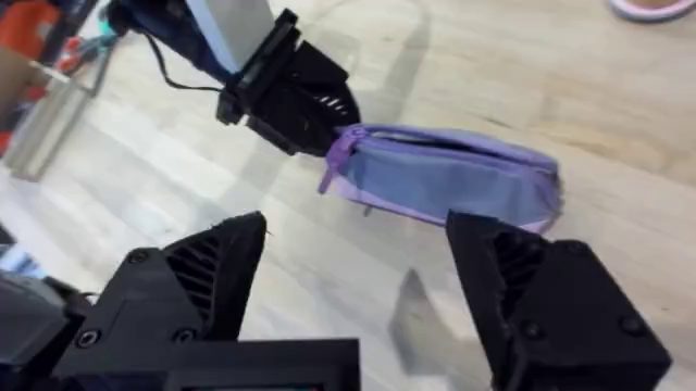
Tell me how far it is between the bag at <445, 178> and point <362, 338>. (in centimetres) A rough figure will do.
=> 19 centimetres.
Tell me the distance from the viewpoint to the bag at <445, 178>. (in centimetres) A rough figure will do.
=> 33 centimetres.
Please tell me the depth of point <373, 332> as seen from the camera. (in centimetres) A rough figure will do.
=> 40 centimetres.
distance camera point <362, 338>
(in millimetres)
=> 403 millimetres.
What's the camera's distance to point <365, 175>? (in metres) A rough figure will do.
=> 0.38 metres.
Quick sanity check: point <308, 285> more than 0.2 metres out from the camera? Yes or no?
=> Yes.
